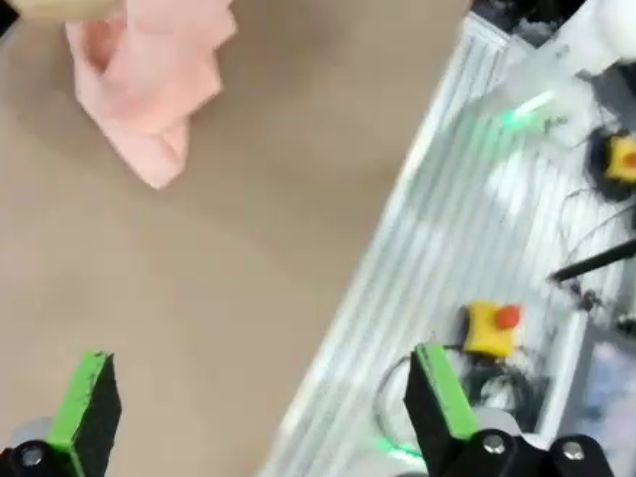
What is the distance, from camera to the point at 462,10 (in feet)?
2.79

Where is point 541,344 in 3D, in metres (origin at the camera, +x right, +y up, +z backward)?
(0.405, -0.192, -0.882)

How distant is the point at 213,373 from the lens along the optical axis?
0.60 metres

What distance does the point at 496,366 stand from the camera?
0.82 meters

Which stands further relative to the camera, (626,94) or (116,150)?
(626,94)

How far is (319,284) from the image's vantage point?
0.66 metres

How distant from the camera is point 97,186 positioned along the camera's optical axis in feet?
2.01

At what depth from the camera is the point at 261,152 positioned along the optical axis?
2.231ft

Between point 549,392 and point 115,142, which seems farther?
point 549,392

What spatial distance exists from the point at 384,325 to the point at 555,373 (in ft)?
1.06

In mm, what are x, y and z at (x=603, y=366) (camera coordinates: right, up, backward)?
(515, -230, -832)

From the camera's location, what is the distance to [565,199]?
97.6 cm

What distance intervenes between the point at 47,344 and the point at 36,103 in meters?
0.32

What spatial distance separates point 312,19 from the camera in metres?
0.76

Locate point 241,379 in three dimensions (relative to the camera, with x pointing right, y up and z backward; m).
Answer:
(-0.089, -0.167, -0.604)

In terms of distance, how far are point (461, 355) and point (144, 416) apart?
1.667 feet

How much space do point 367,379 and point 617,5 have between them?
702 mm

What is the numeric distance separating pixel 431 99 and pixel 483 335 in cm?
37.0

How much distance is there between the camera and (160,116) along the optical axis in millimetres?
624

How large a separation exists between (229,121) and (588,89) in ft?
2.26

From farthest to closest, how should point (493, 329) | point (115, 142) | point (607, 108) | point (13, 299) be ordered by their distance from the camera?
point (607, 108) > point (493, 329) > point (115, 142) > point (13, 299)

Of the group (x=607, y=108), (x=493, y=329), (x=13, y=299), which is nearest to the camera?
(x=13, y=299)
